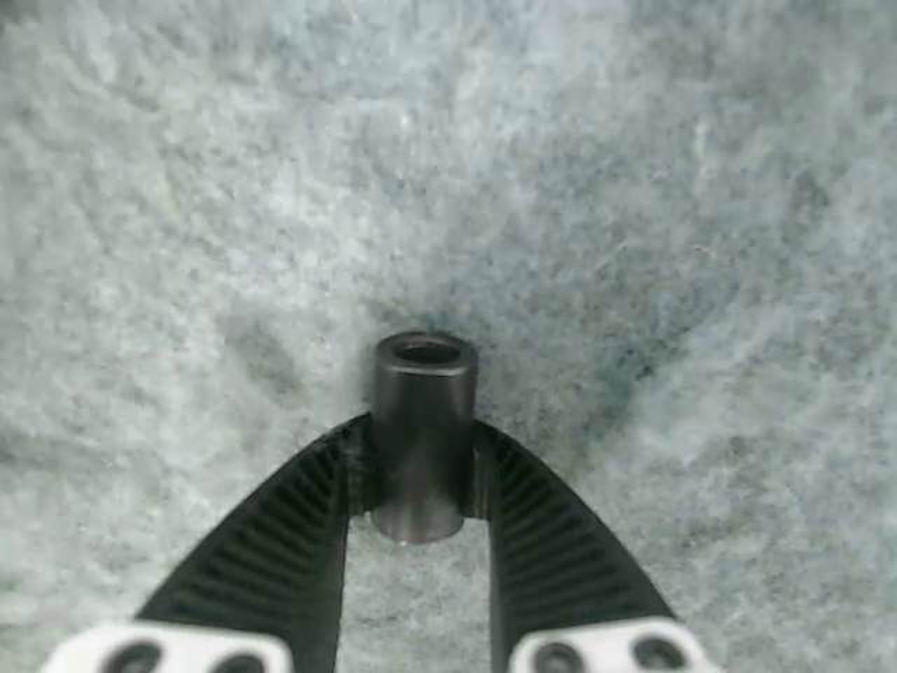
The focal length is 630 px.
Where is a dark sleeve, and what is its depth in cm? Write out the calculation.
Position in the image: (423, 422)
Opposite edges: (423, 331), (423, 543)
Size in the image = 543 - 331 = 212 px
True size: about 3.8 cm
Distance = focal length * true size / size in the image = 630 * 3.8 / 212 = 11.3 cm
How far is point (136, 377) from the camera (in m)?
0.119
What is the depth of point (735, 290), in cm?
11.2
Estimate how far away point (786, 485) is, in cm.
12.5
